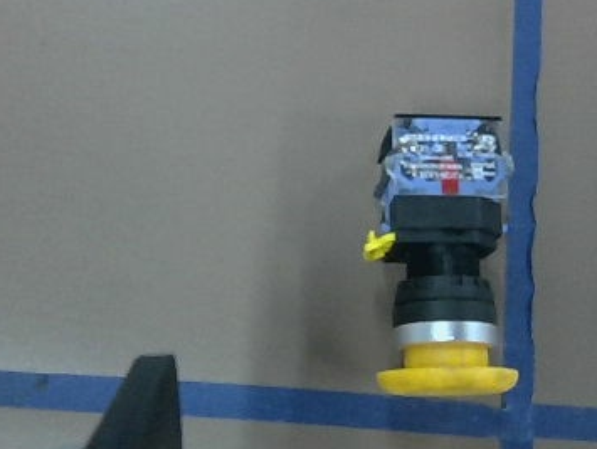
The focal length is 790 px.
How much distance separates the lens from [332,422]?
9.14 inches

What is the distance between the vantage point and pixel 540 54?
0.851 ft

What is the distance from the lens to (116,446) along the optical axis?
4.66 inches

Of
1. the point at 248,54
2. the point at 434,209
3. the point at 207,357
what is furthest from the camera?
the point at 248,54

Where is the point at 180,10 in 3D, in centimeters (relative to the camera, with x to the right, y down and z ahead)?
(-3.8, -7.0, 25.7)

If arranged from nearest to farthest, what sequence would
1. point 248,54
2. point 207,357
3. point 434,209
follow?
point 434,209 < point 207,357 < point 248,54

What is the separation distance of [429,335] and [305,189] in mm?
65

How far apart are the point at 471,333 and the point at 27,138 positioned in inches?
5.72

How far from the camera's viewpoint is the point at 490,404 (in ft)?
0.772

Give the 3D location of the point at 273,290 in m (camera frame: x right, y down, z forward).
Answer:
(-0.008, 0.020, 0.240)

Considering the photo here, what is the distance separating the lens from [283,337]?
0.237 m

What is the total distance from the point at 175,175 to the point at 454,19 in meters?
0.107

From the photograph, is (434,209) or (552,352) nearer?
(434,209)

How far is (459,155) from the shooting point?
220 mm

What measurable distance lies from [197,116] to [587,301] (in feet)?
0.446

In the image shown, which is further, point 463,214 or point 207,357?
point 207,357

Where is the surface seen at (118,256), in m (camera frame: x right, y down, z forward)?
(-0.054, 0.009, 0.240)

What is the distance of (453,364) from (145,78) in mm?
130

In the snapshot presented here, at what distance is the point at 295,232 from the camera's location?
0.799 feet

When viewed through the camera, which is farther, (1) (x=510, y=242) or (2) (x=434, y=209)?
(1) (x=510, y=242)

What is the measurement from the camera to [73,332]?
0.769 ft

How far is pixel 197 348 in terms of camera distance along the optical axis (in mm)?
235

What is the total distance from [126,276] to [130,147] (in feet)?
0.132
